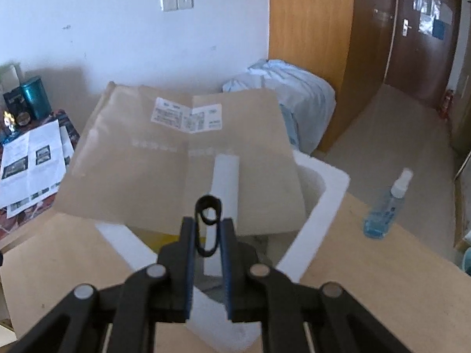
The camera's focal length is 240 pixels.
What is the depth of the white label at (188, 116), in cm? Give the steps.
Real size ≈ 7.4 cm
Endpoints: (152, 113), (222, 120)
Size in pixels = √((222 - 152)² + (120 - 113)²) = 70 px
Depth = focal length × real size / size in pixels = 240 × 7.4 / 70 = 25.4 cm
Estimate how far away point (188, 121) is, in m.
0.258
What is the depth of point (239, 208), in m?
0.189
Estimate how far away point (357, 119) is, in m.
1.975
